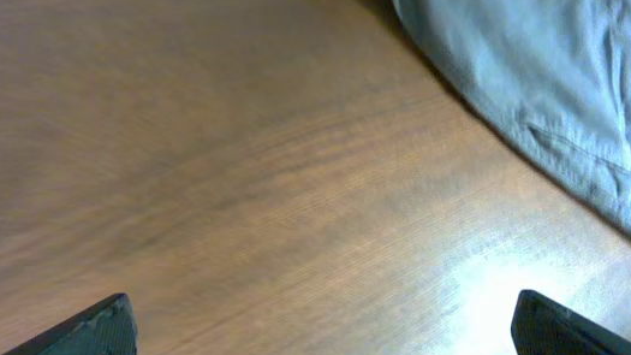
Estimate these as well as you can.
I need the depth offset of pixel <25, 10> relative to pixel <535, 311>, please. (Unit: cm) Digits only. 17.4
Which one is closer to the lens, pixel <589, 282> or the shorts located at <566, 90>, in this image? pixel <589, 282>
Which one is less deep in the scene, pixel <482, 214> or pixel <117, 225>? pixel <117, 225>
